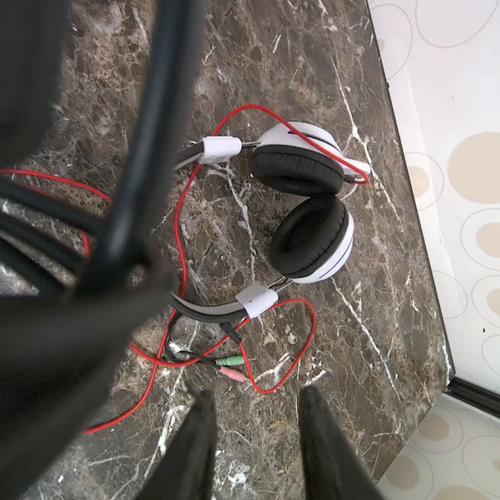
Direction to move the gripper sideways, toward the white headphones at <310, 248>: right.
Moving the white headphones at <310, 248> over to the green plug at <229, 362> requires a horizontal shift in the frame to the left.
